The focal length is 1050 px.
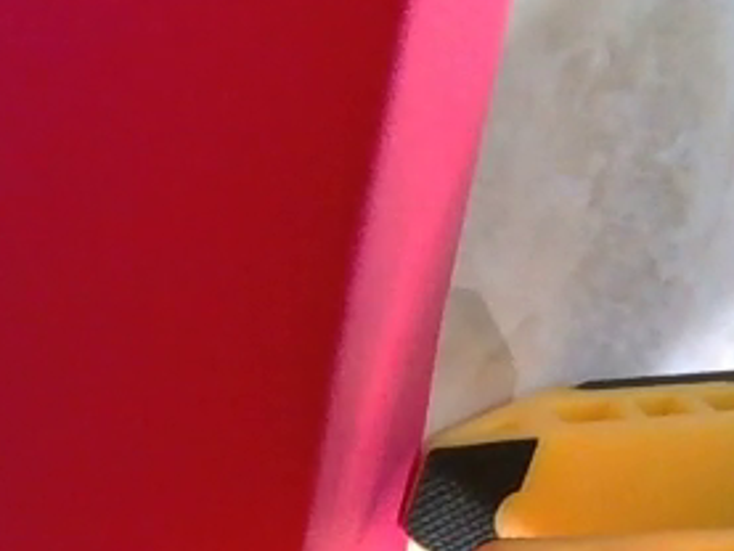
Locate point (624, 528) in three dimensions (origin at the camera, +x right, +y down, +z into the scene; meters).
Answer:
(0.038, 0.038, 0.152)

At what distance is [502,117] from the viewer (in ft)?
0.47

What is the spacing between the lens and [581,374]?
0.19 meters

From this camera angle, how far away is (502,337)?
160 millimetres

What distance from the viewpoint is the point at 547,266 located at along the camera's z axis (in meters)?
0.17

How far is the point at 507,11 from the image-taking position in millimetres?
138

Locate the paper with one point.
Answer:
(17, 282)

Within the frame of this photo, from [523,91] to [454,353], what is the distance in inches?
1.48

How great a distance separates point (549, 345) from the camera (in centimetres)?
17.4

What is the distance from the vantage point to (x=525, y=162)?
15.3cm

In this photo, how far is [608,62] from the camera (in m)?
0.17

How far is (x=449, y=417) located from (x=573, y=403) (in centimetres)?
2.2

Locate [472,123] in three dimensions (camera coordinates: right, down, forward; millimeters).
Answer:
(13, -19, 135)
